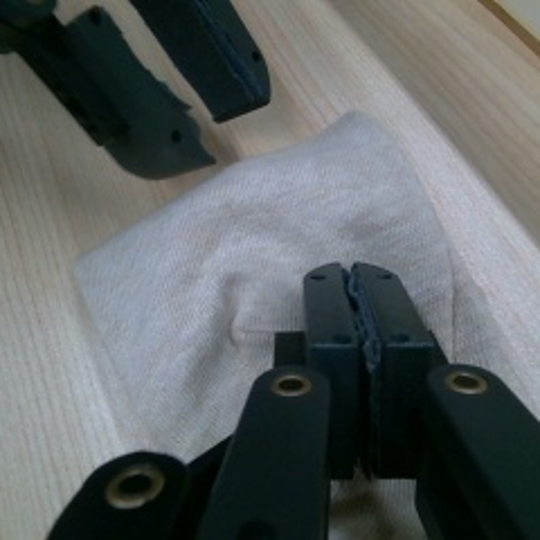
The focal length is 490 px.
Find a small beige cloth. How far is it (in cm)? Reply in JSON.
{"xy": [192, 284], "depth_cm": 10.8}
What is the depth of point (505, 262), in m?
0.127
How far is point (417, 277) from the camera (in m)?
0.110
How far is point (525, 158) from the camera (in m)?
0.141
